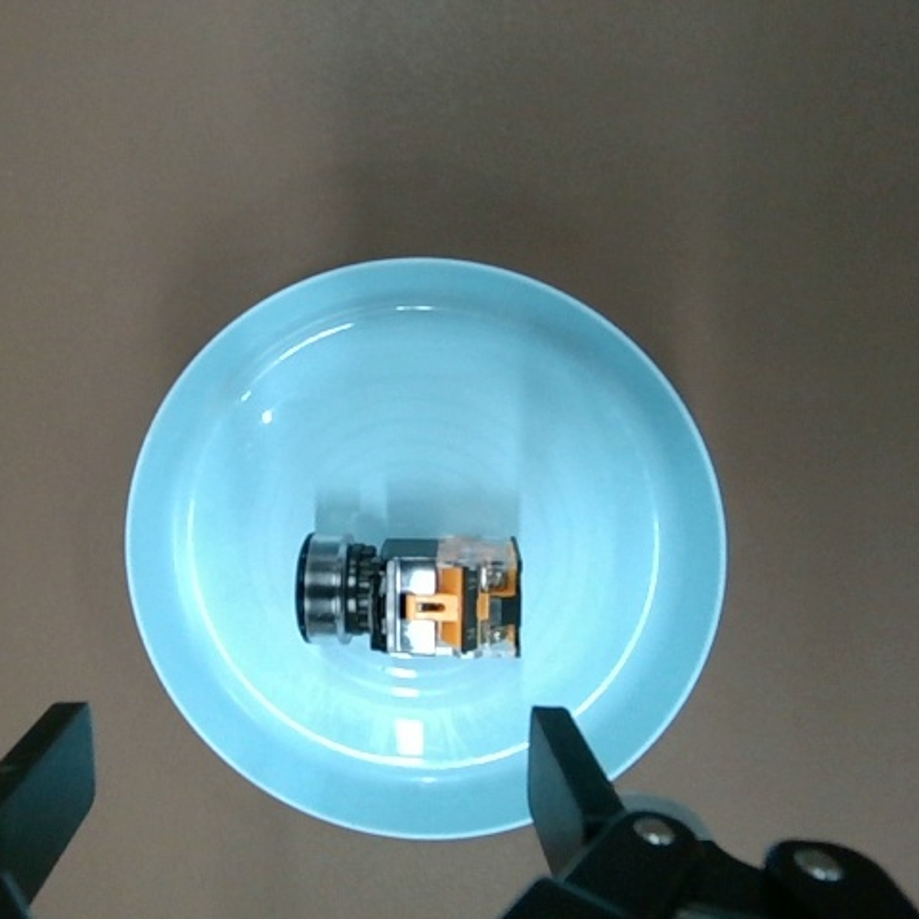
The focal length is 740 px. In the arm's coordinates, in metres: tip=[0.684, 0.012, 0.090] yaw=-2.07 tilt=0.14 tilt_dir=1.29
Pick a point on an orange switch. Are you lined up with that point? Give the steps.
Orange switch: at (408, 598)
Where the gripper would land: (350, 650)
Gap right in the image ~ 0.018 m
Gap up in the image ~ 0.018 m
Image right, in the arm's axes = (cos(yaw), sin(yaw)) = (cos(-2.07), sin(-2.07)) = (-0.479, -0.878)
Image up, in the arm's axes = (-sin(yaw), cos(yaw)) = (0.878, -0.479)
Move = gap right * image right + gap up * image up = 0.018 * (-0.479, -0.878) + 0.018 * (0.878, -0.479) = (0.007, -0.024) m
Goal = tip + move = (0.684, 0.012) + (0.007, -0.024) = (0.691, -0.012) m
Distance to move = sqrt(0.007**2 + (-0.024)**2) = 0.025 m
Lined up (within 0.02 m)? 0.025 >= 0.02, so no
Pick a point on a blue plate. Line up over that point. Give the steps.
Blue plate: at (217, 422)
Where the gripper would land: (350, 650)
Gap right in the image ~ -0.044 m
Gap up in the image ~ 0.068 m
Image right, in the arm's axes = (cos(yaw), sin(yaw)) = (cos(-2.07), sin(-2.07)) = (-0.479, -0.878)
Image up, in the arm's axes = (-sin(yaw), cos(yaw)) = (0.878, -0.479)
Move = gap right * image right + gap up * image up = -0.044 * (-0.479, -0.878) + 0.068 * (0.878, -0.479) = (0.081, 0.006) m
Goal = tip + move = (0.684, 0.012) + (0.081, 0.006) = (0.765, 0.018) m
Distance to move = sqrt(0.081**2 + 0.006**2) = 0.081 m
Lined up to begin with (within 0.02 m)? 0.081 >= 0.02, so no
